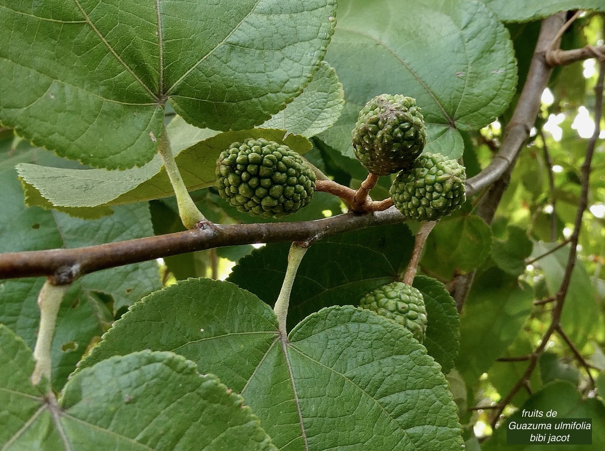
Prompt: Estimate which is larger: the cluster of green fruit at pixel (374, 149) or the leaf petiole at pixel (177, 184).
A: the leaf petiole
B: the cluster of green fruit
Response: B

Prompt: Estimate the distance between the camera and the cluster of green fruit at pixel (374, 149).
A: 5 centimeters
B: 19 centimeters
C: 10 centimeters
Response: B

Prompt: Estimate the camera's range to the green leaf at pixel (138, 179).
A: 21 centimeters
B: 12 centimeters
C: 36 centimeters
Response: A

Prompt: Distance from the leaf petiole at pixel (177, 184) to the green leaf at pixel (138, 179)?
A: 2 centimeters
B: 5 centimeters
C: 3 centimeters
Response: C

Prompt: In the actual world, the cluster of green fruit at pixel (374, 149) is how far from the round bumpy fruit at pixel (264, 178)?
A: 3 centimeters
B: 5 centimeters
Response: A

